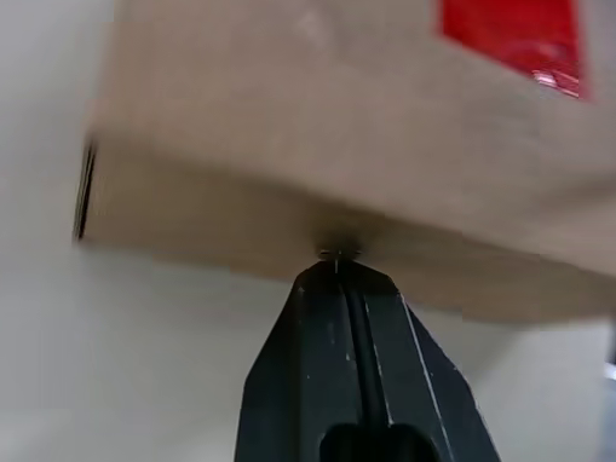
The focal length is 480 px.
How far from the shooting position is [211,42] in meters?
0.062

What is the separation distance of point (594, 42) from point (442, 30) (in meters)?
0.053

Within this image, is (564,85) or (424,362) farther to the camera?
(564,85)

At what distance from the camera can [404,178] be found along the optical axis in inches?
2.82

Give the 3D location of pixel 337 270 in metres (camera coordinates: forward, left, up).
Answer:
(0.078, -0.005, -0.006)

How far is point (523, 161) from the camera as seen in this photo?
3.36 inches

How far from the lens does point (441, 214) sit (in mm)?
73

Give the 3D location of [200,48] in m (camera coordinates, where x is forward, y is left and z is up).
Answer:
(0.061, 0.014, 0.023)

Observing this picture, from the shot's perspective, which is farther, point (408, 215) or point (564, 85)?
point (564, 85)

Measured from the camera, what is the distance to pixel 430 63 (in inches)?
3.16

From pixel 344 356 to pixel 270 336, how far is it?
0.012m

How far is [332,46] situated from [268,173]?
24mm

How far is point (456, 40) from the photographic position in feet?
0.281

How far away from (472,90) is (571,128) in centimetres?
2.9

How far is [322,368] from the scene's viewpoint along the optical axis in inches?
2.41

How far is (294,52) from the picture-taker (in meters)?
0.067

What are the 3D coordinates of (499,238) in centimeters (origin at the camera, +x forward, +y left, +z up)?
(7.8, -3.1, -0.1)

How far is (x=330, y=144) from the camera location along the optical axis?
6.6 centimetres

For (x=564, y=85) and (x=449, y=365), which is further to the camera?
(x=564, y=85)

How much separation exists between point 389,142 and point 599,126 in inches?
2.38

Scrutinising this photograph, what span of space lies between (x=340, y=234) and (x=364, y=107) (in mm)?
21
